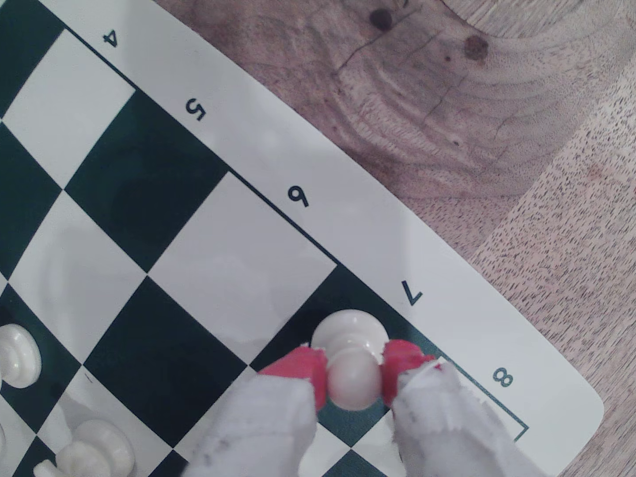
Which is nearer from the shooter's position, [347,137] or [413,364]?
[413,364]

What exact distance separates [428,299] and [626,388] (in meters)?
0.074

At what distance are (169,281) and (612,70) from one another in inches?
5.64

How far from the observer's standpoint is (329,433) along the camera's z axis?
14.3 cm

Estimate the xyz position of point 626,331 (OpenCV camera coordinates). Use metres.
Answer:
(0.093, 0.028, 0.138)

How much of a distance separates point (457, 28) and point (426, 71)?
0.017 metres

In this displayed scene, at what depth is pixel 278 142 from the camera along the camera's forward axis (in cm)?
13.9

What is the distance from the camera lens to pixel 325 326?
0.130 metres

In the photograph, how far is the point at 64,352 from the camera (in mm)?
146

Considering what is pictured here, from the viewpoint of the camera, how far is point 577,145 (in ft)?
0.447

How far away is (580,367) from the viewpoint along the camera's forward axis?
139 mm

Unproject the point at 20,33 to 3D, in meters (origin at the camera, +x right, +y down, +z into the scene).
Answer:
(-0.100, -0.069, 0.141)

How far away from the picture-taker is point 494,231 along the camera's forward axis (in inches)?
5.46

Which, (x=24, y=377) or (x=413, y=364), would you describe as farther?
(x=24, y=377)

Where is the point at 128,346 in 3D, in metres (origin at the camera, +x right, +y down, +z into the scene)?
(-0.054, 0.030, 0.145)

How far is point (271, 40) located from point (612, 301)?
122 mm

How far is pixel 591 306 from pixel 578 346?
0.012m

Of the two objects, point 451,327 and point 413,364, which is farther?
point 451,327

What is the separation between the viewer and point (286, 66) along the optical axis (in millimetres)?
139

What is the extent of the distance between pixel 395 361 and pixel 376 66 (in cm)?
7.7

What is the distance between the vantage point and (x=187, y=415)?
0.145 m
